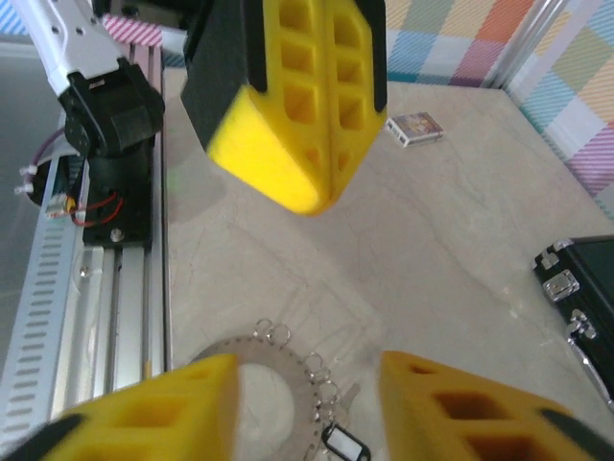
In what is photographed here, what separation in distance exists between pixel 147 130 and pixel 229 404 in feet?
1.146

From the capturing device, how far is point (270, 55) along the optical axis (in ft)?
0.318

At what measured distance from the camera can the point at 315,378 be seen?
0.375 m

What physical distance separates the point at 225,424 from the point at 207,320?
320mm

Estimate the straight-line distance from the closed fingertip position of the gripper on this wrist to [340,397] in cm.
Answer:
30.7

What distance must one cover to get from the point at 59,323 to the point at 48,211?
5.08 inches

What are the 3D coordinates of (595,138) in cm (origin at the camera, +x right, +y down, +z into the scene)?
(53.0, -16.8, 67.6)

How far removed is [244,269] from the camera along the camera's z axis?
0.431 meters

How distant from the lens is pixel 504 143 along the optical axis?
0.702 metres

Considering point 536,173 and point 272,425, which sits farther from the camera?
point 536,173

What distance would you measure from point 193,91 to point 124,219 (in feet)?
1.115

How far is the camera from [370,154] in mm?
600

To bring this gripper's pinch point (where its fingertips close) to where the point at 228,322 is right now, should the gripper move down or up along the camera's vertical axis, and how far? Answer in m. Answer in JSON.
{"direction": "down", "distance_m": 0.058}

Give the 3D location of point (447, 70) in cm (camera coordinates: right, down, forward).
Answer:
(32.0, -35.6, 82.8)

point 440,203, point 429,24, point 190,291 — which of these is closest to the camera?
point 190,291

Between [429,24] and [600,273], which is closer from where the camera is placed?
[600,273]

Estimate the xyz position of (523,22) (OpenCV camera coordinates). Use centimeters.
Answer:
(45.3, -42.9, 76.6)

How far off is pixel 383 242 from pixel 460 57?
1.801 ft

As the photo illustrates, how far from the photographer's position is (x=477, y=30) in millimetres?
760

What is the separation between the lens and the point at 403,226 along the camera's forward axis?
1.716 ft

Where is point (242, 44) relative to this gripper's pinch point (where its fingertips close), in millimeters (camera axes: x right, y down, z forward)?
(-17, -82, 1)

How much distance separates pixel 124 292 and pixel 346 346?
239 mm

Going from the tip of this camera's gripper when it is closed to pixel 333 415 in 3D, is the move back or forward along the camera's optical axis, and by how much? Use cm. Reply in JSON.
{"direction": "forward", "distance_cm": 26.5}

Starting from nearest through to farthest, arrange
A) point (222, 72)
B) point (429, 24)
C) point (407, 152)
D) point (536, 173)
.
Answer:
1. point (222, 72)
2. point (407, 152)
3. point (536, 173)
4. point (429, 24)

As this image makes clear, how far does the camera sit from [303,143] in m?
0.103

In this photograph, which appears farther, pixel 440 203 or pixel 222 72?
pixel 440 203

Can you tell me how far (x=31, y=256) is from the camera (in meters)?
0.386
